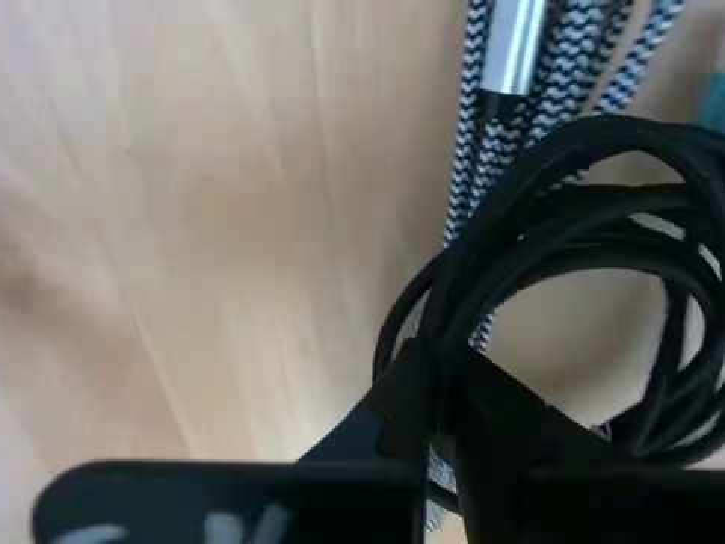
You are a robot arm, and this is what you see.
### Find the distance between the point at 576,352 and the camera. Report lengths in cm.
The depth is 13.2 centimeters.

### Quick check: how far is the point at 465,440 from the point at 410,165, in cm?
Estimated: 6.0 centimeters.

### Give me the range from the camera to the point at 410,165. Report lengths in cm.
11.0 centimeters from the camera.

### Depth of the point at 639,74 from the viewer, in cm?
Depth: 9.0 centimeters.

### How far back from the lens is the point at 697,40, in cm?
The point at 697,40 sits about 9.8 centimeters away.

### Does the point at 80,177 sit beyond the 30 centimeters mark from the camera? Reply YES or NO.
NO

